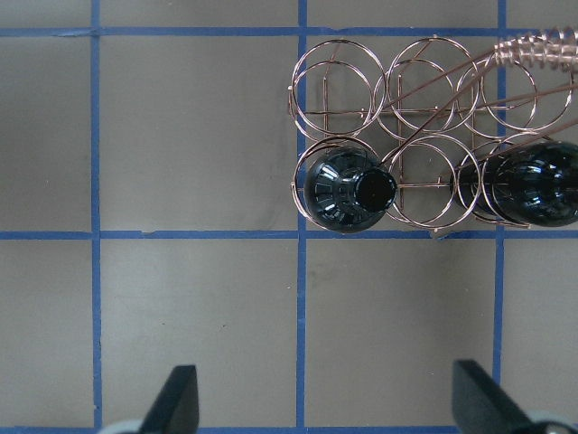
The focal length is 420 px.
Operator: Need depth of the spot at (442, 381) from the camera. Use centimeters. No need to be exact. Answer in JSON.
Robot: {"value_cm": 51}
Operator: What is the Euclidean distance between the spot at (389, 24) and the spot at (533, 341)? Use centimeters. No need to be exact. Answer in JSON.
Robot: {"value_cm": 42}
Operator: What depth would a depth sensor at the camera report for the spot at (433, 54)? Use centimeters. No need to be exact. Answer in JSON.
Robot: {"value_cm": 49}
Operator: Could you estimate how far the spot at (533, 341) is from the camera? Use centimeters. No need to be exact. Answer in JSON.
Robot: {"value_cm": 50}
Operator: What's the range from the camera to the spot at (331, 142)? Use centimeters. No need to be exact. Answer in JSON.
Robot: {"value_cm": 49}
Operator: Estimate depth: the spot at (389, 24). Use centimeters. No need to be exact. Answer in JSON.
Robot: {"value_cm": 49}
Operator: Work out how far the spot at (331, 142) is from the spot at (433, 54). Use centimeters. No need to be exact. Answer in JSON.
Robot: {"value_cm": 16}
